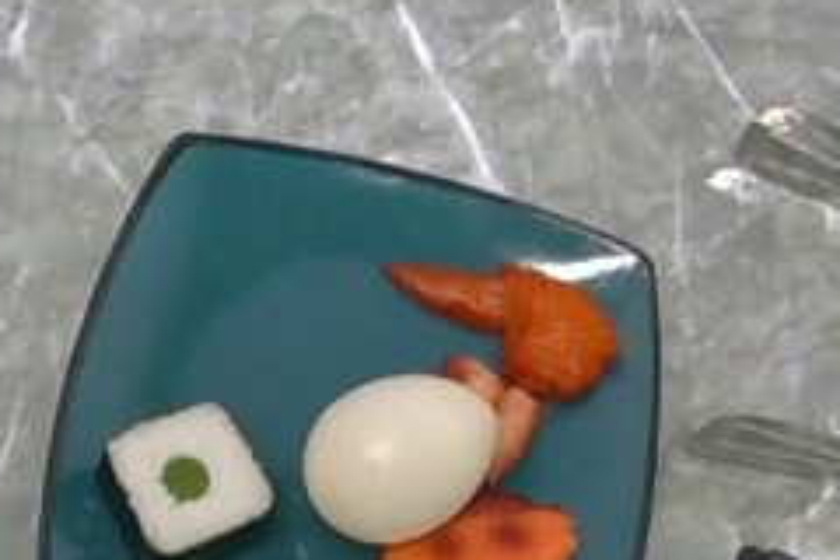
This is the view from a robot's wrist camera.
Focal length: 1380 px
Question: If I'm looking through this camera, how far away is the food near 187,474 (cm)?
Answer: 40.2 centimetres

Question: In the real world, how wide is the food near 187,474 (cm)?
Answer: 4.1 centimetres

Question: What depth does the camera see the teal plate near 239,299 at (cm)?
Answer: 44.6 centimetres

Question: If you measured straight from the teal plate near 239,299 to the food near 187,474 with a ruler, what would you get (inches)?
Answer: 2.8 inches

